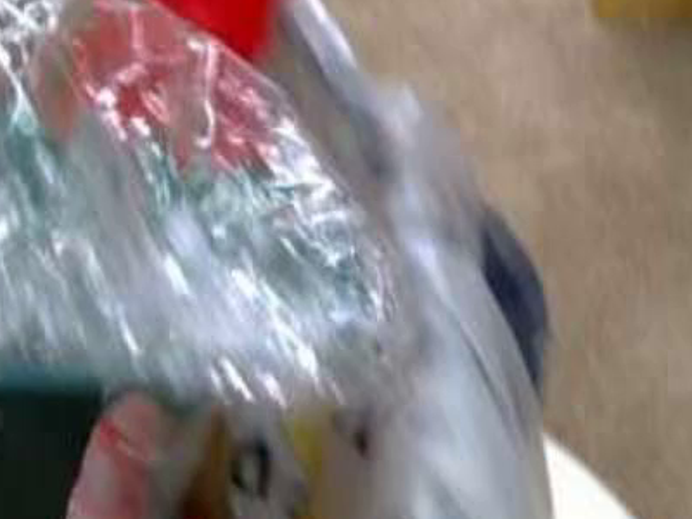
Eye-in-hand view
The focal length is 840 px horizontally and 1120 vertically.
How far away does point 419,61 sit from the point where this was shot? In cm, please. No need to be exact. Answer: 86 centimeters
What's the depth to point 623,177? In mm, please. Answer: 824 millimeters
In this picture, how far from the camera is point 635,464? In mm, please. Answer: 626 millimeters
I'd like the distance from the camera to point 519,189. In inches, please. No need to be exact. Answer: 31 inches
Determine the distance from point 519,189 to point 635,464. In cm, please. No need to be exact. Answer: 24 centimeters
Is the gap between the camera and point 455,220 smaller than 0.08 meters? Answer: no
